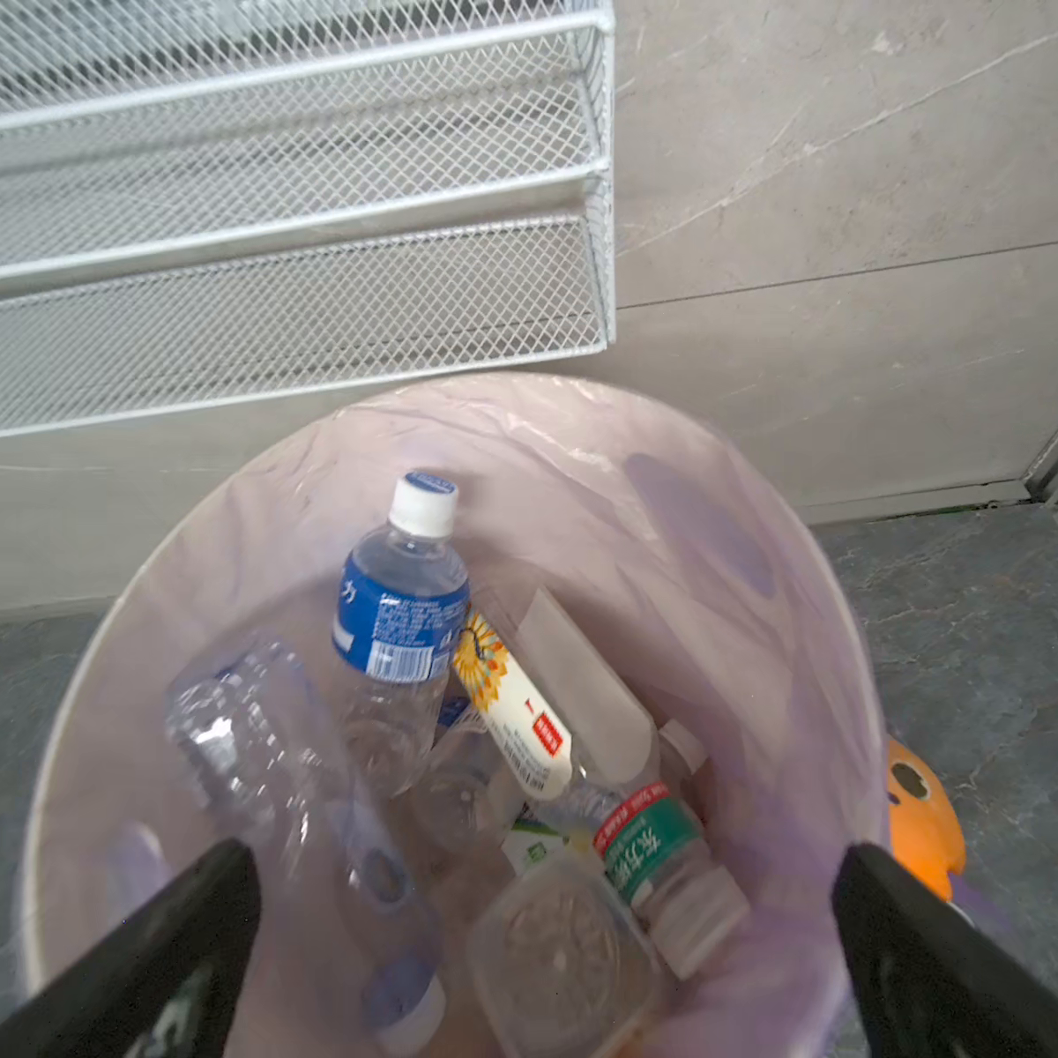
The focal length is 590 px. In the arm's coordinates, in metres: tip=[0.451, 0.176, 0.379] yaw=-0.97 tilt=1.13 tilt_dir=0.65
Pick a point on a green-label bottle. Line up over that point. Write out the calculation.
Green-label bottle: pixel (655, 852)
Going straight down, the gripper lands at: (587, 954)
Offset right in the picture ≈ 0.028 m
Offset up in the picture ≈ 0.034 m
Picture right, in the arm's axes = (cos(yaw), sin(yaw)) = (cos(-0.97), sin(-0.97)) = (0.565, -0.825)
Picture up, in the arm's axes = (-sin(yaw), cos(yaw)) = (0.825, 0.565)
Move = offset right × picture right + offset up × picture up = 0.028 × (0.565, -0.825) + 0.034 × (0.825, 0.565) = (0.044, -0.004) m
Goal = tip + move = (0.451, 0.176) + (0.044, -0.004) = (0.495, 0.172) m
Distance to move = √(0.044² + (-0.004)²) = 0.044 m
Already lined up (within 0.02 m)? 0.044 ≥ 0.02, so no
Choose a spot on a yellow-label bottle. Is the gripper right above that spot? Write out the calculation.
Yellow-label bottle: pixel (518, 719)
Going straight down, the gripper lands at: (587, 954)
Offset right in the picture ≈ -0.031 m
Offset up in the picture ≈ 0.091 m
Picture right, in the arm's axes = (cos(yaw), sin(yaw)) = (cos(-0.97), sin(-0.97)) = (0.565, -0.825)
Picture up, in the arm's axes = (-sin(yaw), cos(yaw)) = (0.825, 0.565)
Move = offset right × picture right + offset up × picture up = -0.031 × (0.565, -0.825) + 0.091 × (0.825, 0.565) = (0.058, 0.077) m
Goal = tip + move = (0.451, 0.176) + (0.058, 0.077) = (0.509, 0.253) m
Distance to move = √(0.058² + 0.077²) = 0.096 m
Lined up (within 0.02 m)? 0.096 ≥ 0.02, so no
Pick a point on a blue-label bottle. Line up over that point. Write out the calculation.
Blue-label bottle: pixel (399, 631)
Going straight down, the gripper lands at: (587, 954)
Offset right in the picture ≈ -0.083 m
Offset up in the picture ≈ 0.119 m
Picture right, in the arm's axes = (cos(yaw), sin(yaw)) = (cos(-0.97), sin(-0.97)) = (0.565, -0.825)
Picture up, in the arm's axes = (-sin(yaw), cos(yaw)) = (0.825, 0.565)
Move = offset right × picture right + offset up × picture up = -0.083 × (0.565, -0.825) + 0.119 × (0.825, 0.565) = (0.051, 0.136) m
Goal = tip + move = (0.451, 0.176) + (0.051, 0.136) = (0.502, 0.312) m
Distance to move = √(0.051² + 0.136²) = 0.145 m
Already lined up (within 0.02 m)? 0.145 ≥ 0.02, so no
